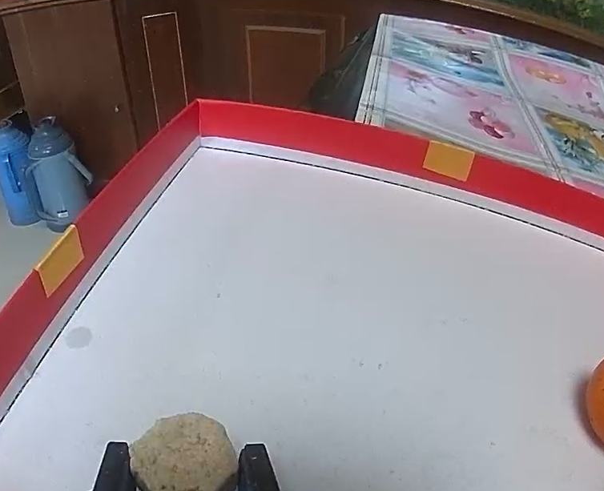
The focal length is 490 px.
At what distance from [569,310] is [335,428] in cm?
13.0

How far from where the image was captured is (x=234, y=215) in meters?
0.215

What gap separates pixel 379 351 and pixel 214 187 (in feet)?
0.371

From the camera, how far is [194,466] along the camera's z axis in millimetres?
97

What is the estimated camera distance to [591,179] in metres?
0.323

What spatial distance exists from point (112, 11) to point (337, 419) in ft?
4.455

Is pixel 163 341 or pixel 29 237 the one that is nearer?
pixel 163 341

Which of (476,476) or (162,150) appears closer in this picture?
(476,476)

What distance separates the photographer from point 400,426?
0.142 m

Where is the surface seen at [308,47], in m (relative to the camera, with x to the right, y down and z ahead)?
(0.039, -0.553, 1.311)

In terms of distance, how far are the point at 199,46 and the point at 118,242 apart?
134.3 centimetres

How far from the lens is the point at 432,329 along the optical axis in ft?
0.580

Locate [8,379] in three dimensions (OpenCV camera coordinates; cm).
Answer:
(-8.8, 3.9, 12.6)

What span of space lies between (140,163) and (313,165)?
9.3 cm

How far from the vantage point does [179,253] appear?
19.2 cm

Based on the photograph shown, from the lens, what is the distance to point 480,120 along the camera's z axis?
37.8 cm

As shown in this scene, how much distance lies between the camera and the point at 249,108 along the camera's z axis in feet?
0.819

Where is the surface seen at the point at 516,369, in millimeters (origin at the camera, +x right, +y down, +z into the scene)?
(81, 41, 167)

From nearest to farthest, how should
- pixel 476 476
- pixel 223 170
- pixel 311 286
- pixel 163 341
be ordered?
pixel 476 476, pixel 163 341, pixel 311 286, pixel 223 170

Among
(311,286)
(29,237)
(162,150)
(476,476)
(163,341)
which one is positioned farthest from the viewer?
(29,237)

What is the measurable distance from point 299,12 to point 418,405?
1302mm

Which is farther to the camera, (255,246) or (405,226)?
(405,226)

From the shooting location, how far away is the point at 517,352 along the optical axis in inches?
6.85
